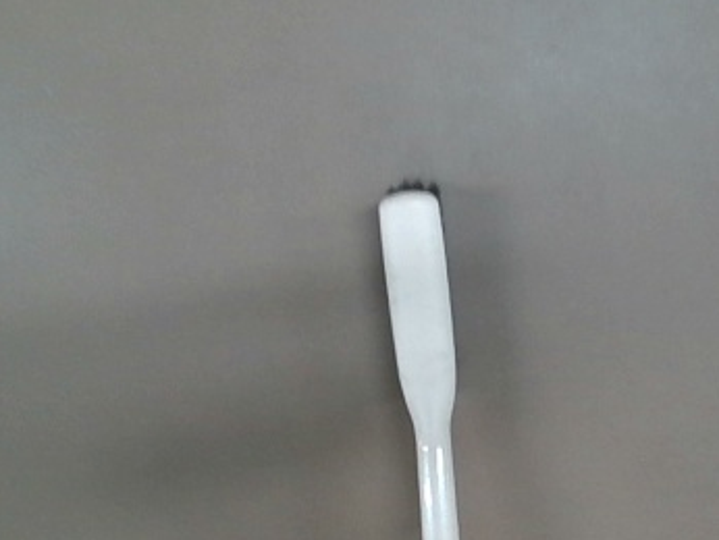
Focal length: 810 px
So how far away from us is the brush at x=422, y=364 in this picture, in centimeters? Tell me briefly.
From the lens, the brush at x=422, y=364 is about 52.6 centimeters away.
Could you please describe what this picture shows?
A white brush with dark bristles, seen from the back of its head, lies against a plain grey surface with soft shadows around it.
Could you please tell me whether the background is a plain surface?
Yes, it is plain.
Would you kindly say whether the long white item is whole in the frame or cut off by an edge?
Cut off at the bottom edge.
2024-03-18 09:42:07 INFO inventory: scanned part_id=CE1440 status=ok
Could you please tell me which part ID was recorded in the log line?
The recorded part ID is CE1440.
